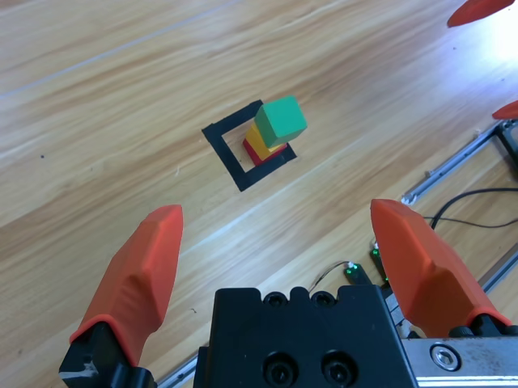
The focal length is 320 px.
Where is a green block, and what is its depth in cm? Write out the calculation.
Position in the image: (279, 119)
Edge pixels: (259, 130), (301, 111)
Span in pixels = sqrt((301 - 259)^2 + (130 - 111)^2) = 46 px
Actual span ≈ 5.4 cm
Distance = focal length * actual span / span in pixels = 320 * 5.4 / 46 = 37.6 cm
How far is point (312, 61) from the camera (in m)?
0.507
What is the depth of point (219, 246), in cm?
42.5
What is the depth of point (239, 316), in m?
0.074
